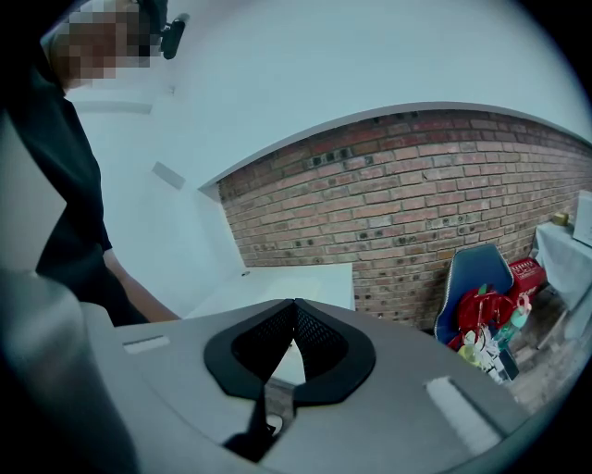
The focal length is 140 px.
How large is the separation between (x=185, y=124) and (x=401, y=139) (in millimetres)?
1280

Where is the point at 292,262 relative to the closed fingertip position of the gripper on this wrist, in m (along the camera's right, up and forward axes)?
(-0.015, -0.133, 0.781)

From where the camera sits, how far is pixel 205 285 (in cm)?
79.5

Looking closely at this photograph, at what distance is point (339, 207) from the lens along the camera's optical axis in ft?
2.221

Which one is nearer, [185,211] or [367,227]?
[367,227]

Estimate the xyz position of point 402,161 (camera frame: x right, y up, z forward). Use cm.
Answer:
(48.2, 32.6, 49.7)

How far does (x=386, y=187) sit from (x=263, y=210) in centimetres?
68.4

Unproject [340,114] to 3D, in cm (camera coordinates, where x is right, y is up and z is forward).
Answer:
(16.5, 44.0, 40.8)

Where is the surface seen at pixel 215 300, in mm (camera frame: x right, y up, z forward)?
(-478, -399, 719)

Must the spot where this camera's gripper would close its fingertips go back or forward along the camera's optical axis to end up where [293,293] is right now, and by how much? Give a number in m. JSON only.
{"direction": "forward", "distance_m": 0.538}

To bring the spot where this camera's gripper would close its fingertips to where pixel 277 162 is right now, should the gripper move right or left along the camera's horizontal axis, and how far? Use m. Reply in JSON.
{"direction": "left", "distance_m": 0.097}

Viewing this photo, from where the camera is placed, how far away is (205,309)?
0.649 meters

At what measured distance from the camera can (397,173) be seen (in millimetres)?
525

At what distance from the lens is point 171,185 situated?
72.5 centimetres

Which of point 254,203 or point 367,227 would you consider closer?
point 367,227

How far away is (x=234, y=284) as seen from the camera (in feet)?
2.785

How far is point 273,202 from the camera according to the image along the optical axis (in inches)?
31.42

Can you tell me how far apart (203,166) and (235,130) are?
1.043ft

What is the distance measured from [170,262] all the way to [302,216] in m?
0.839

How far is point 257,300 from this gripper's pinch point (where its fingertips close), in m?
0.642

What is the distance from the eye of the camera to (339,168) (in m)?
0.613

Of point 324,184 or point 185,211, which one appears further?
point 185,211

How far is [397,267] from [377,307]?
0.334 meters

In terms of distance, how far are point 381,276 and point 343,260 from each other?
24.4 centimetres

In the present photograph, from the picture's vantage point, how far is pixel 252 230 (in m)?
0.926
